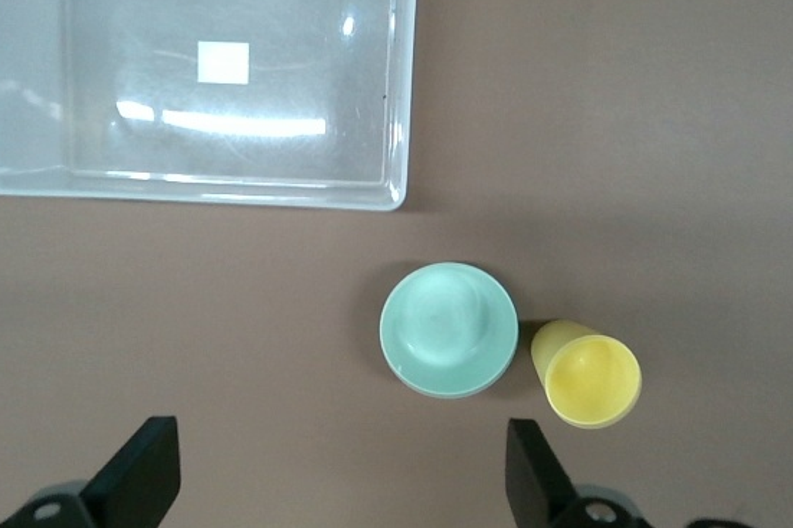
Is the pixel column number of the yellow cup higher than that of the image's centre column? Answer: yes
If the wrist camera were remounted upside down, on which side of the yellow cup would the gripper show up in its photos, right or left? Answer: right
